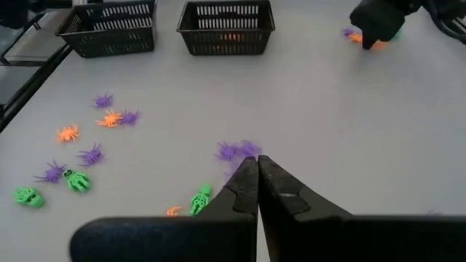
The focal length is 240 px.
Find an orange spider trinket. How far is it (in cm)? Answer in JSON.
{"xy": [68, 135], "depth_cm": 31.1}
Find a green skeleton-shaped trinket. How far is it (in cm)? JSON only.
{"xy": [28, 196], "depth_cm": 25.0}
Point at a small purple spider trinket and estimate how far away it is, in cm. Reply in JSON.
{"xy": [104, 101], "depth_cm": 35.2}
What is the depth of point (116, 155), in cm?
29.0
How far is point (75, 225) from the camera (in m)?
0.24
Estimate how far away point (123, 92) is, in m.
0.36
